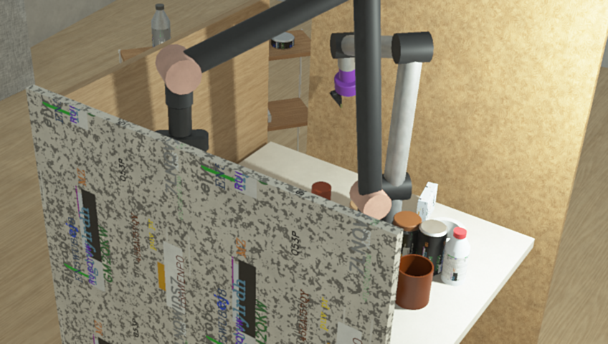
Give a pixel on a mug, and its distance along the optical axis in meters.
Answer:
(414, 282), 1.966 meters

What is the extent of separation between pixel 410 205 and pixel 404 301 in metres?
0.417

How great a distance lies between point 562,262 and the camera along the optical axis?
11.995ft

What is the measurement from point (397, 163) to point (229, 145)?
1.828ft

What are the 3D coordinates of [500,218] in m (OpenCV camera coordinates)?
(0.553, 0.130, 2.549)

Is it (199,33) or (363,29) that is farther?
(199,33)

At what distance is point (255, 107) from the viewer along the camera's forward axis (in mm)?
2530

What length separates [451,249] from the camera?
6.694ft

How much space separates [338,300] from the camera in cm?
153.3

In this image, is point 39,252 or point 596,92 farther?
point 596,92

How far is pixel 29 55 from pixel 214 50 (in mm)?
3323

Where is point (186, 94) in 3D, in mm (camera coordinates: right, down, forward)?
(-221, -146, 1702)

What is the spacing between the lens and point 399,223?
2098 mm

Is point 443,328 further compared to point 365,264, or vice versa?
point 443,328

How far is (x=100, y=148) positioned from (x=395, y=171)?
0.732 m

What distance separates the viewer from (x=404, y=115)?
2043 millimetres

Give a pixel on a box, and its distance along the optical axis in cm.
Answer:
[426, 201], 224.7 cm

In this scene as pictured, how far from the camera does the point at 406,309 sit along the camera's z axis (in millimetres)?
2009

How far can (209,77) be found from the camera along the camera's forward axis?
2295mm
